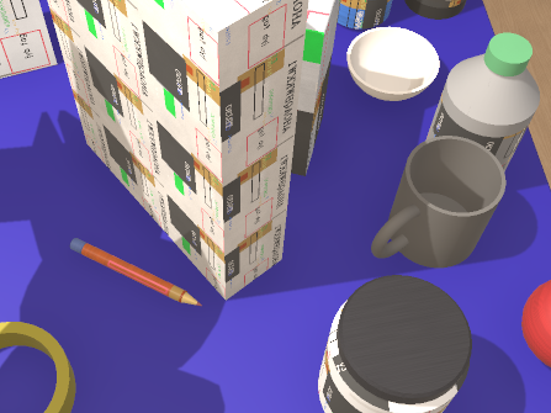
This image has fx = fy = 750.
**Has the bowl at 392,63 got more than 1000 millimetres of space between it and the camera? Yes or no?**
no

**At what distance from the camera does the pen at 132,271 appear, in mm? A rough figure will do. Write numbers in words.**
five hundred seventy-six millimetres

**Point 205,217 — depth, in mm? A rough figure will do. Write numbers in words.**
five hundred four millimetres

